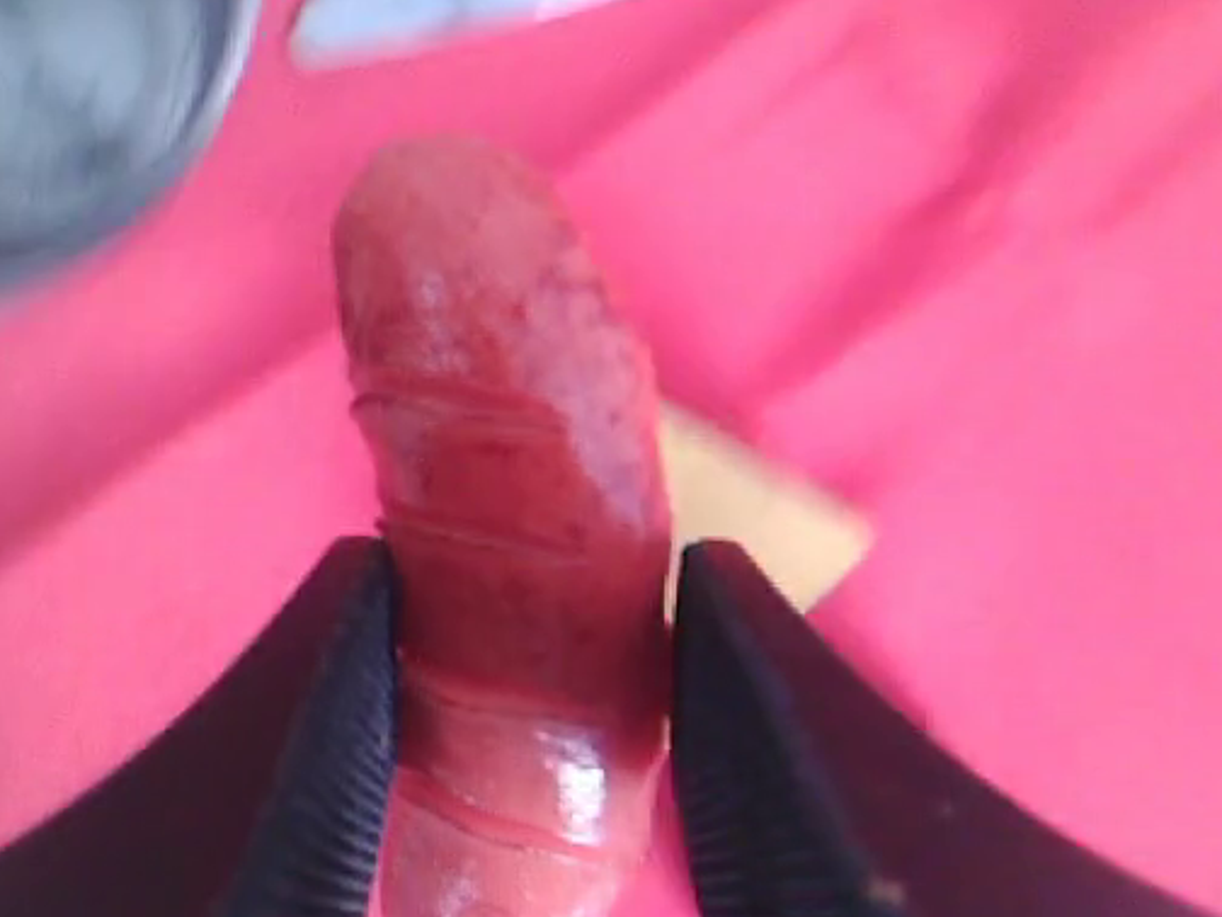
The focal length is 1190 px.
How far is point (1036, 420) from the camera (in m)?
0.24
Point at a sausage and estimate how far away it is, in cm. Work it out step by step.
Pixel: (503, 384)
Opposite edges: (389, 542), (667, 521)
Apparent span = √((667 - 389)² + (542 - 521)²) = 279 px
True span ≈ 2.5 cm
Depth = focal length × true span / apparent span = 1190 × 2.5 / 279 = 10.7 cm
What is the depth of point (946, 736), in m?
0.24
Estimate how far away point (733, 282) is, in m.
0.22
